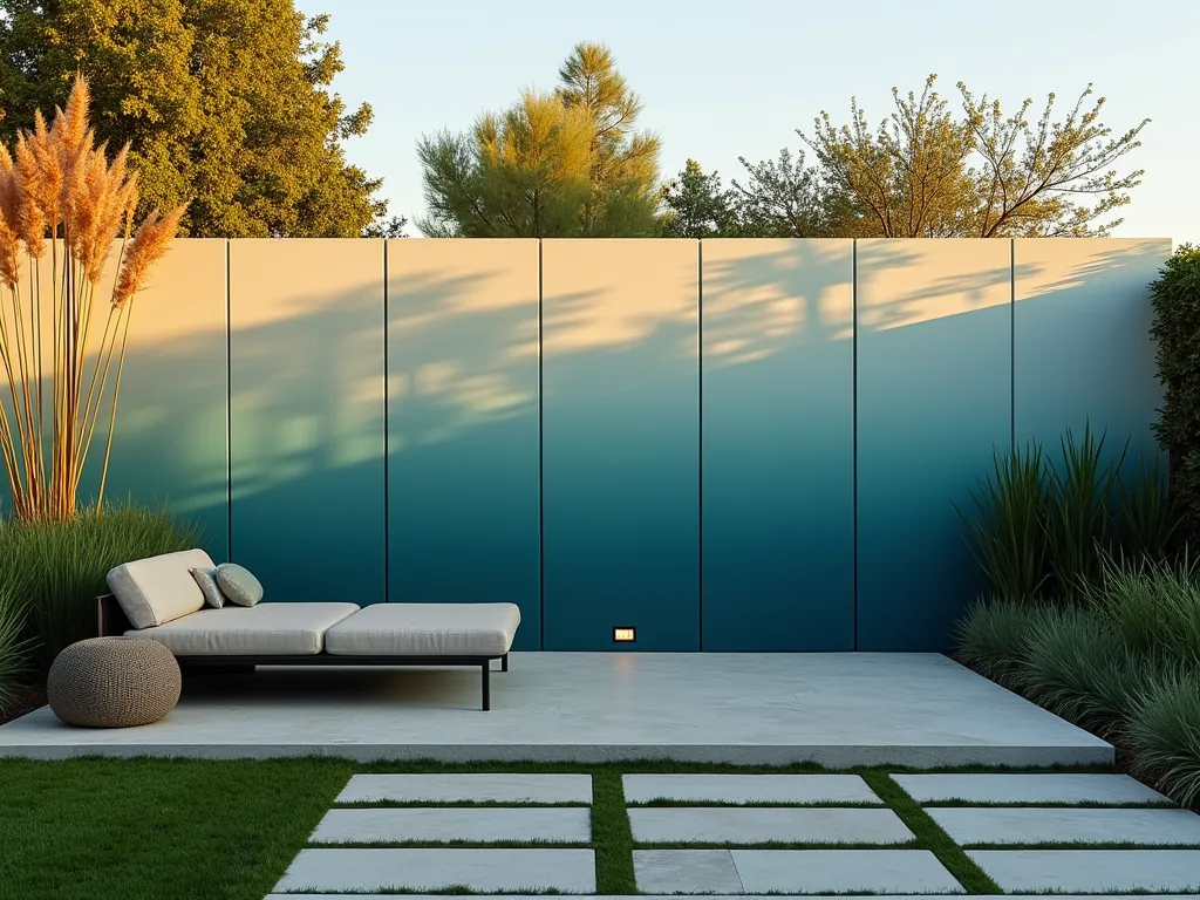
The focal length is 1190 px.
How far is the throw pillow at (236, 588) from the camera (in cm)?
585.2
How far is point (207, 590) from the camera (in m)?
5.770
